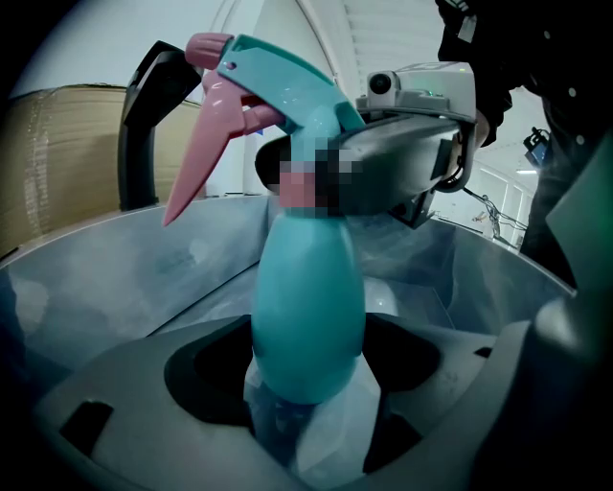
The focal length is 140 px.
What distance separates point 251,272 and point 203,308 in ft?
0.36

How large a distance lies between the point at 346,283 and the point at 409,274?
26.4cm

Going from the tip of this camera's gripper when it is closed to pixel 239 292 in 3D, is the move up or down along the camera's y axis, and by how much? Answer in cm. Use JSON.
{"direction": "down", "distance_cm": 2.4}

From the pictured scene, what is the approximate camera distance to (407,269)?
24.2 cm

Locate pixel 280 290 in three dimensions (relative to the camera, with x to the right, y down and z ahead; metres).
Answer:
(-0.011, 0.018, 0.055)

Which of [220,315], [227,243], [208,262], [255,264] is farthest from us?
[255,264]

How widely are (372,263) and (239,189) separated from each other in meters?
0.40

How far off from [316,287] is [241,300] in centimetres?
18.6

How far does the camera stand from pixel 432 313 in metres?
0.17

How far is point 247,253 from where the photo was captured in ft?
0.87

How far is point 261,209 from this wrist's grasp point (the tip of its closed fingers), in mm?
229

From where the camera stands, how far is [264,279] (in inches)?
2.33

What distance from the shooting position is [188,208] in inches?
5.65

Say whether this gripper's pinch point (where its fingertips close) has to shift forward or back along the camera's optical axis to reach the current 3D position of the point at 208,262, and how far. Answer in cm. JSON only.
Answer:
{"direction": "forward", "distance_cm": 7.7}

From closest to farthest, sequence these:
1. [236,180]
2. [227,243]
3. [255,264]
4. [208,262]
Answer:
1. [208,262]
2. [227,243]
3. [255,264]
4. [236,180]

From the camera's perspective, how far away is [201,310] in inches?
6.46

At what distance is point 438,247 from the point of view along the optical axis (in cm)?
20.9

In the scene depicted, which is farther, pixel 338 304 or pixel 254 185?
pixel 254 185

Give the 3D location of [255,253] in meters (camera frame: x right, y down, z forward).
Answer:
(-0.108, 0.021, 0.287)

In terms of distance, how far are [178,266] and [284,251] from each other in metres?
0.18

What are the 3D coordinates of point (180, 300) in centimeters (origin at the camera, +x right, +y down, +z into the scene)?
(-16.9, 7.6, 14.8)

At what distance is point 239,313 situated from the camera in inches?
6.78

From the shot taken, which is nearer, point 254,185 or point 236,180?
point 254,185

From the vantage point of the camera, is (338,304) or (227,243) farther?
(227,243)

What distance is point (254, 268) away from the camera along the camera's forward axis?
27.8 cm

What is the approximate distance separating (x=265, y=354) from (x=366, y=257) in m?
0.24

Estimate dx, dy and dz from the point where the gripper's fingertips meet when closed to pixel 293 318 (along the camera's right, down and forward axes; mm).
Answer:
(-14, -23, -57)
